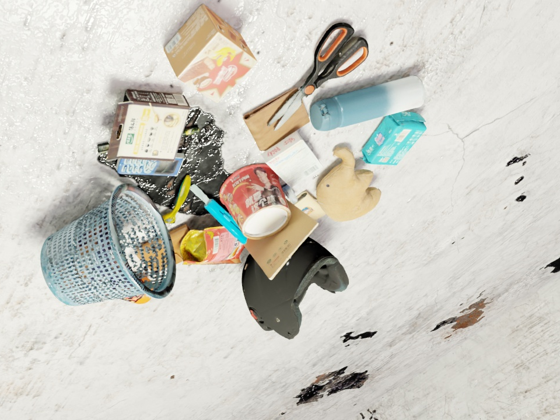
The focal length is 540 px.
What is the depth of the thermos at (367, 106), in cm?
103.6
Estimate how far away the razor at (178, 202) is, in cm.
110.1
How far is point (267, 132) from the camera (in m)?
1.010
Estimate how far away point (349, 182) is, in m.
1.182
